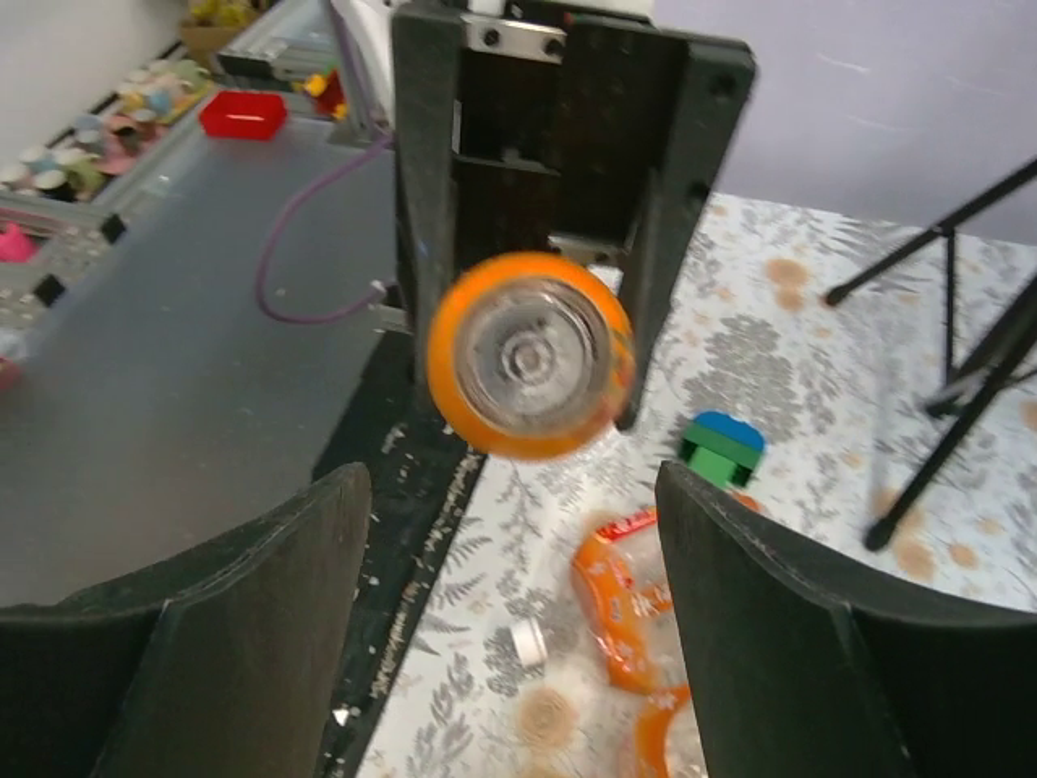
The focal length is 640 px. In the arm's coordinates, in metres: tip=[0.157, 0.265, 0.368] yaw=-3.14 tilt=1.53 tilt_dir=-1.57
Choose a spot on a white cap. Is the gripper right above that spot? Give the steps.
White cap: pixel (527, 636)
Spot straight below the gripper: (528, 744)
Offset right in the image ~ -0.001 m
Offset up in the image ~ 0.057 m
Image right, in the arm's axes = (cos(yaw), sin(yaw)) = (cos(-3.14), sin(-3.14)) = (-1.000, -0.002)
Image up, in the arm's axes = (-sin(yaw), cos(yaw)) = (0.002, -1.000)
Move = offset right * image right + offset up * image up = -0.001 * (-1.000, -0.002) + 0.057 * (0.002, -1.000) = (0.001, -0.057) m
New position = tip + move = (0.157, 0.265) + (0.001, -0.057) = (0.158, 0.208) m
Distance to move = sqrt(0.001**2 + (-0.057)**2) = 0.057 m
Lined up (within 0.02 m)? 0.057 >= 0.02, so no
